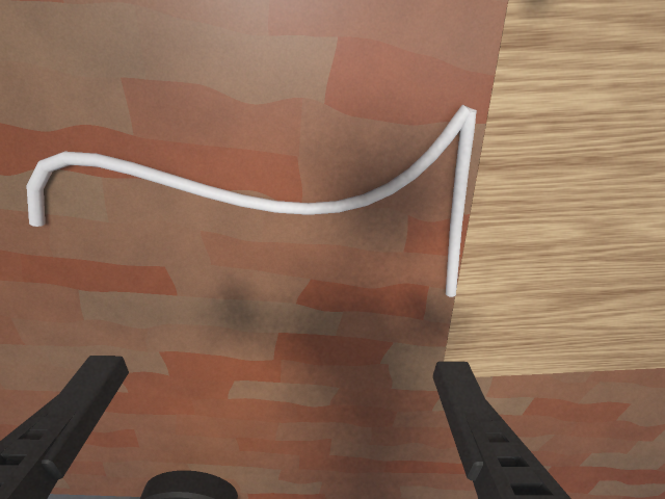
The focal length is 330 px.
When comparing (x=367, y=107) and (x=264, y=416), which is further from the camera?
(x=264, y=416)

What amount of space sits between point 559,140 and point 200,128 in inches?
6.85

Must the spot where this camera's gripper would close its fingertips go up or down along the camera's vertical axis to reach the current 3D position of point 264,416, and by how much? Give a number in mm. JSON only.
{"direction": "down", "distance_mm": 100}

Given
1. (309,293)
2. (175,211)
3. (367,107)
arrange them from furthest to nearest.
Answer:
(309,293)
(175,211)
(367,107)

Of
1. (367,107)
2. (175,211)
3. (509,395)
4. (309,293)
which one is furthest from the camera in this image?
(509,395)

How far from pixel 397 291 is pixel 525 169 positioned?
0.10m

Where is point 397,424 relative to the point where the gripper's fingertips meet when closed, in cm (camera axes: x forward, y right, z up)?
(17.5, 7.0, -11.2)

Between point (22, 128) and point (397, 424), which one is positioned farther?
point (397, 424)

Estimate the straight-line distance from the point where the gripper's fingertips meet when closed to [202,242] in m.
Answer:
0.11

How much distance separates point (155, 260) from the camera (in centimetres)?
18.9

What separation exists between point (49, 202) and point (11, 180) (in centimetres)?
1.8

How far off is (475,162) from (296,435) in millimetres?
255

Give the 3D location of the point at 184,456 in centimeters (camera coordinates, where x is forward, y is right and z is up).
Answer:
(29.2, -13.3, -18.6)

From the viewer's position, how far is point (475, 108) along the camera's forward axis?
15.2 cm

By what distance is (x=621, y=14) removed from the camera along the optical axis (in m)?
0.14

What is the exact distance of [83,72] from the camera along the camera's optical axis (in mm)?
141

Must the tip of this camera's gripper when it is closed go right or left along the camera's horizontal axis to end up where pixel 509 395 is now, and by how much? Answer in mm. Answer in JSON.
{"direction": "right", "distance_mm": 156}

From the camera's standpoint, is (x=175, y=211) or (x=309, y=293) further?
(x=309, y=293)

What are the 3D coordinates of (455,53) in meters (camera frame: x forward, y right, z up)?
(0.141, 0.053, 0.085)

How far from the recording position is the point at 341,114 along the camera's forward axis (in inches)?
6.00

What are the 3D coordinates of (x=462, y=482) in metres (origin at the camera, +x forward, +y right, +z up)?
(0.327, 0.131, -0.234)

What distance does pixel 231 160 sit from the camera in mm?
162

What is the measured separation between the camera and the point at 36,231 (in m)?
0.18

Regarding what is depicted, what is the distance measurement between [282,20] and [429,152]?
0.280 feet

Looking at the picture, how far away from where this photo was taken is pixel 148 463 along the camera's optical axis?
0.30m

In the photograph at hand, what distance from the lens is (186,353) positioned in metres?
0.23

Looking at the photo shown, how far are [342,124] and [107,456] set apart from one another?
345mm
